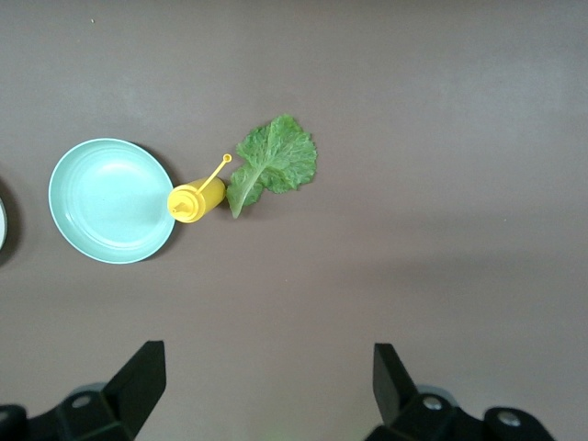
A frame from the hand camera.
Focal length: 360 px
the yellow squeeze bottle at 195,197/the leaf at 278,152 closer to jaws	the yellow squeeze bottle
